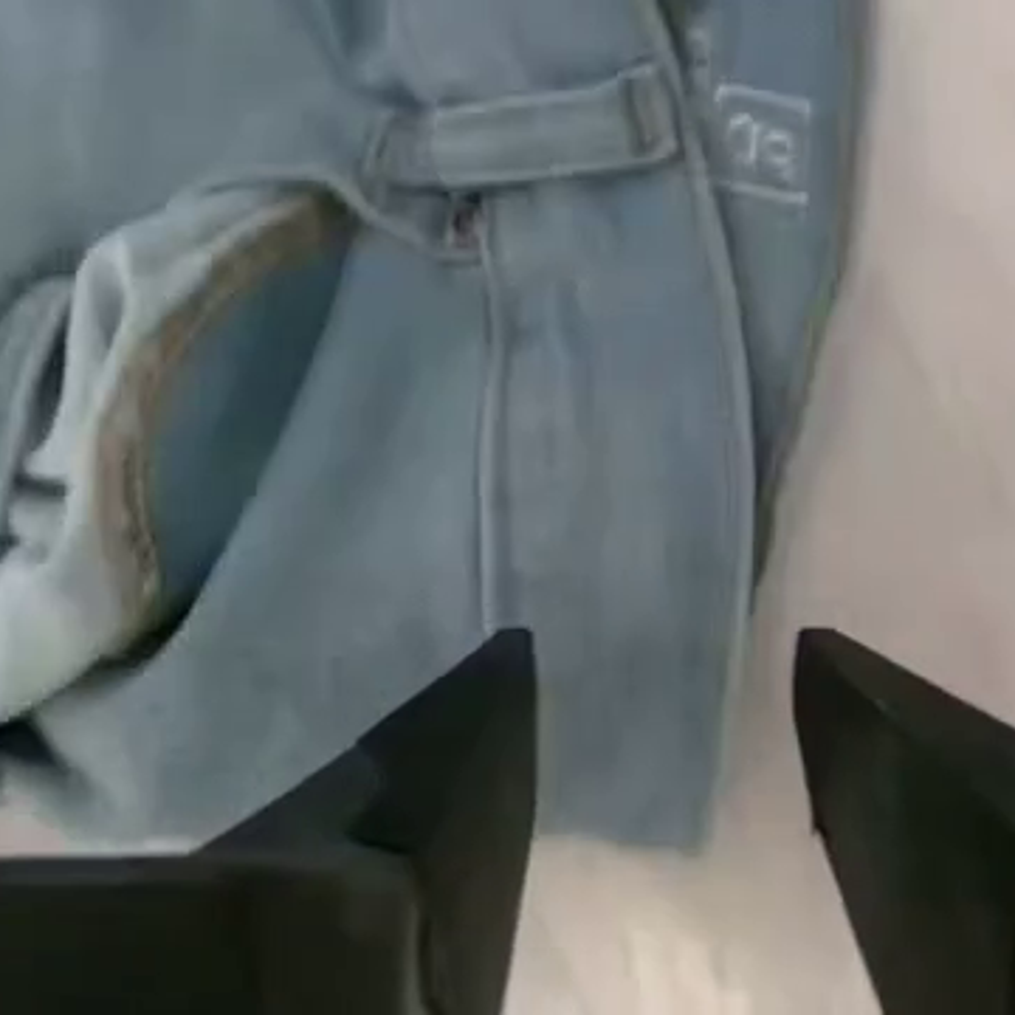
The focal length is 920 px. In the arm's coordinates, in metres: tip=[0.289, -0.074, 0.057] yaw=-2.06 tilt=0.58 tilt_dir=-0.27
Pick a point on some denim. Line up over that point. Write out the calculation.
Denim: at (249, 322)
Going straight down, the gripper lands at: (683, 689)
Error right in the image ≈ -0.075 m
Error up in the image ≈ 0.065 m
Image right, in the arm's axes = (cos(yaw), sin(yaw)) = (cos(-2.06), sin(-2.06)) = (-0.470, -0.883)
Image up, in the arm's axes = (-sin(yaw), cos(yaw)) = (0.883, -0.470)
Move = error right · image right + error up · image up = -0.075 · (-0.470, -0.883) + 0.065 · (0.883, -0.470) = (0.093, 0.036) m
Target = tip + move = (0.289, -0.074) + (0.093, 0.036) = (0.382, -0.038) m
Length of the move = √(0.093² + 0.036²) = 0.100 m
Lined up already (within 0.02 m)? 0.100 ≥ 0.02, so no
